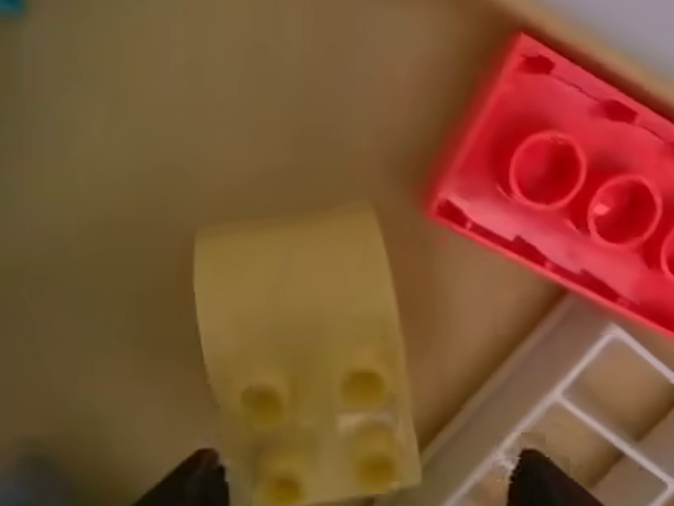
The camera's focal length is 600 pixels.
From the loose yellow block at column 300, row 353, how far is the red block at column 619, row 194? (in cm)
6.2 cm
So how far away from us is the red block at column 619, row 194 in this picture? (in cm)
10.3 cm
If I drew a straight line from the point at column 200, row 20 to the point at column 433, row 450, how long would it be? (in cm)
9.2 cm
